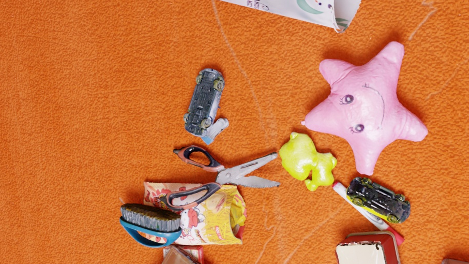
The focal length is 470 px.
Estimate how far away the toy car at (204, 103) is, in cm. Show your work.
Opposite edges: (215, 69), (194, 135)
Real span across the view ≈ 12.2 cm
Span in the image = √((215 - 194)² + (135 - 69)²) = 69 px
Depth = focal length · real span / span in the image = 470 · 12.2 / 69 = 83.1 cm
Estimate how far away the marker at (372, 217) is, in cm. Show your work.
Opposite edges: (334, 183), (402, 243)
Real span across the view ≈ 15.1 cm
Span in the image = √((402 - 334)² + (243 - 183)²) = 91 px
Depth = focal length · real span / span in the image = 470 · 15.1 / 91 = 78.0 cm
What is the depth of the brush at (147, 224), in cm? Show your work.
Opposite edges: (120, 220), (181, 232)
Real span across the view ≈ 11.5 cm
Span in the image = √((181 - 120)² + (232 - 220)²) = 62 px
Depth = focal length · real span / span in the image = 470 · 11.5 / 62 = 87.2 cm
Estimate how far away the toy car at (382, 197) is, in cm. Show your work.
Opposite edges: (349, 185), (409, 215)
Real span across the view ≈ 10.9 cm
Span in the image = √((409 - 349)² + (215 - 185)²) = 67 px
Depth = focal length · real span / span in the image = 470 · 10.9 / 67 = 76.5 cm
